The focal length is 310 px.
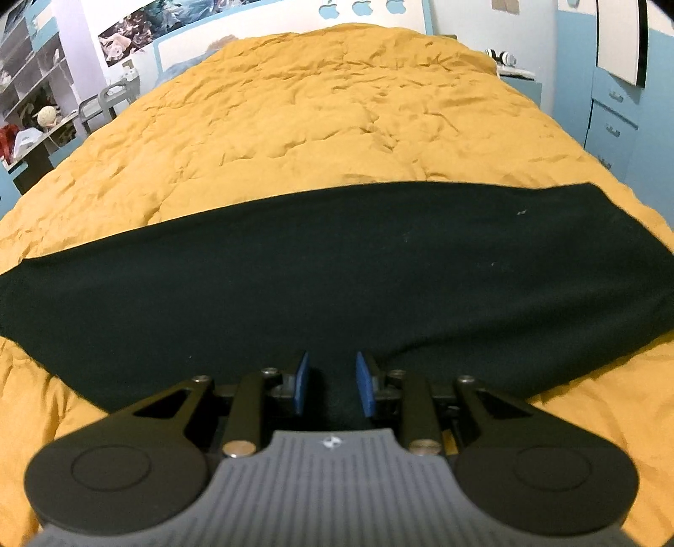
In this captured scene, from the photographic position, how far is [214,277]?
189mm

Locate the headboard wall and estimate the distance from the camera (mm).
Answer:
[252, 25], 1251 mm

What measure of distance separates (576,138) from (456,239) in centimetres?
185.8

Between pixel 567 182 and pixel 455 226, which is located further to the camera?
pixel 567 182

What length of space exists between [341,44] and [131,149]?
824mm

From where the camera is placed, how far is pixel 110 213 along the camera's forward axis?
394mm

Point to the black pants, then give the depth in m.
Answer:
(337,269), 0.186 m

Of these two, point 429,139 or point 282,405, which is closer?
point 282,405

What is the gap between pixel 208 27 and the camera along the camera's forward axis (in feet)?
4.08

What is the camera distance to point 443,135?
42.5 centimetres

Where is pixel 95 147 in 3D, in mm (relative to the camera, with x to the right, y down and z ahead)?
(-774, -437, 737)

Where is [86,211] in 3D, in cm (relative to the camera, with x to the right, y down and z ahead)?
(-44.4, -12.5, 42.8)

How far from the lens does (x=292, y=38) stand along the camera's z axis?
1032 mm

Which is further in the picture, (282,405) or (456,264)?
(456,264)

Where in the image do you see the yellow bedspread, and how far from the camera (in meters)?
[329,113], 0.497 meters

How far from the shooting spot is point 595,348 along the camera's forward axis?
0.14m

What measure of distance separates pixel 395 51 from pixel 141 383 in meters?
1.18

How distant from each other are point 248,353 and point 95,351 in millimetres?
118

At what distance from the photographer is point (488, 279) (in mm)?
186

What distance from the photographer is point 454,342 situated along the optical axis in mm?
161
